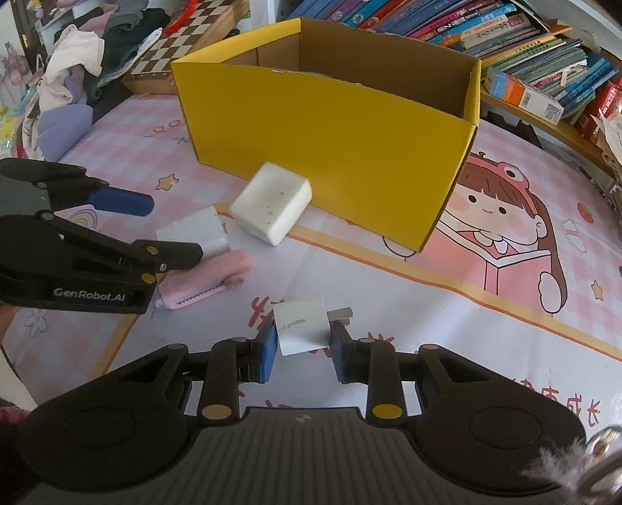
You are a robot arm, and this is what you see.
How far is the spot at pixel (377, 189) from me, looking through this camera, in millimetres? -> 192 mm
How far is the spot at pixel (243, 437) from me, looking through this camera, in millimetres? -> 46 mm
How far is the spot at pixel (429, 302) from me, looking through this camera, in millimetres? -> 195 mm
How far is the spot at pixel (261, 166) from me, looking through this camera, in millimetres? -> 237 mm
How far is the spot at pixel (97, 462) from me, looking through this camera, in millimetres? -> 31 mm
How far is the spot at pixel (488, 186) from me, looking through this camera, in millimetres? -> 267 mm
